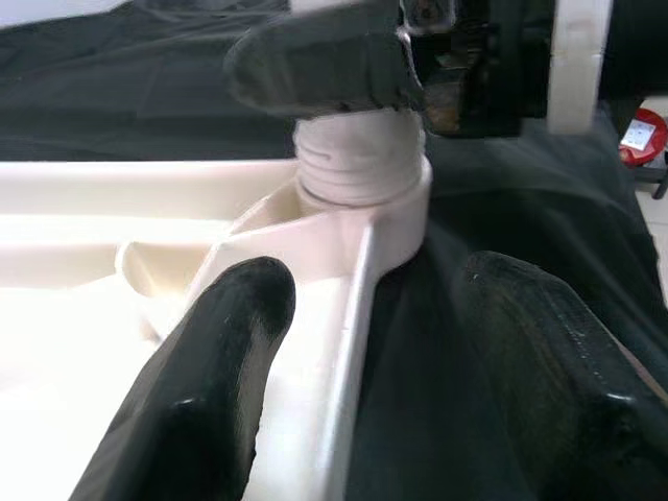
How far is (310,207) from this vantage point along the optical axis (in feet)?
0.577

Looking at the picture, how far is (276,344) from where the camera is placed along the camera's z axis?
0.088 metres

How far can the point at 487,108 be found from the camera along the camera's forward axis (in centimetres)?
10.1

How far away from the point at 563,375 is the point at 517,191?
158 millimetres

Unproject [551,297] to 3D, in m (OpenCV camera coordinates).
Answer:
(0.035, 0.008, 0.071)

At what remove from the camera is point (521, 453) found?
0.235ft

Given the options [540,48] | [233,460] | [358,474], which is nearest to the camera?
[233,460]

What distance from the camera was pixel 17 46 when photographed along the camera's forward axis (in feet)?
1.299

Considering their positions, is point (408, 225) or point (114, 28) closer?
point (408, 225)

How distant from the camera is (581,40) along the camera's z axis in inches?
3.52

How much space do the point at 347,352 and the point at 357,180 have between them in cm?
6.5

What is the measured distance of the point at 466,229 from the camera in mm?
189

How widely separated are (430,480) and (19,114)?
0.356 meters

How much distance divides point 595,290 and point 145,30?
0.480 metres

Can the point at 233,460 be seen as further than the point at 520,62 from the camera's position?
No

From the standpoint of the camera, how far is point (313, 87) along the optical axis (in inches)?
4.31

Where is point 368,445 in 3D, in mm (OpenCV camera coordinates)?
(9, 57, 125)

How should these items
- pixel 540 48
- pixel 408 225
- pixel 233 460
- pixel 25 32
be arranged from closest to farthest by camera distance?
pixel 233 460 < pixel 540 48 < pixel 408 225 < pixel 25 32

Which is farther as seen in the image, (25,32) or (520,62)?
(25,32)

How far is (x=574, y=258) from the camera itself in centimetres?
17.0

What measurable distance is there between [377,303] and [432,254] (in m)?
0.036

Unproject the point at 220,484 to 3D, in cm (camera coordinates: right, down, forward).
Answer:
(-1.7, 3.3, 6.1)

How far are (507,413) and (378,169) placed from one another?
4.03 inches
